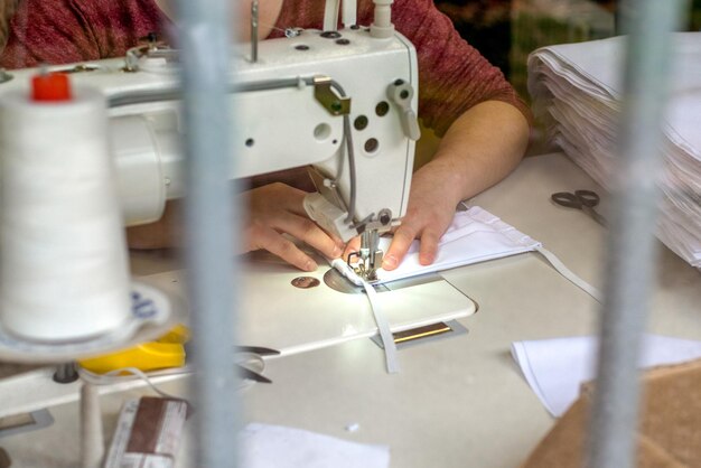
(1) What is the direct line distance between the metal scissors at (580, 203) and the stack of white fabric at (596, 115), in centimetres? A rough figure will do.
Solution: About 10 centimetres, straight-line.
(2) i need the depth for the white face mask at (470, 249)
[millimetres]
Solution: The depth is 1686 millimetres.
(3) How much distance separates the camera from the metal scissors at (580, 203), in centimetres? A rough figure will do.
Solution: Maybe 180 centimetres.
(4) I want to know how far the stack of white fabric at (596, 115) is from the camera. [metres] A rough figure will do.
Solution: About 1.80 metres.
